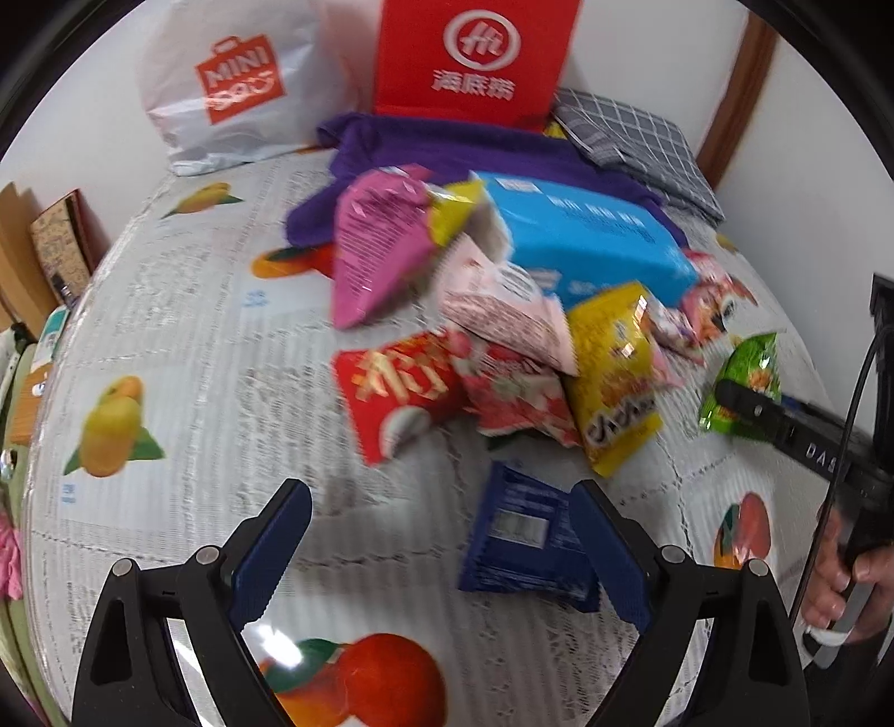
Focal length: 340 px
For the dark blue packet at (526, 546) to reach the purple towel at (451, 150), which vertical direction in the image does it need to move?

Up.

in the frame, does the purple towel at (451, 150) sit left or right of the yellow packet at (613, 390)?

Left.

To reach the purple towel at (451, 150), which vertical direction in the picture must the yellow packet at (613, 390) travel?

Up.

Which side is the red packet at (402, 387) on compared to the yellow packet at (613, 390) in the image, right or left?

Left.

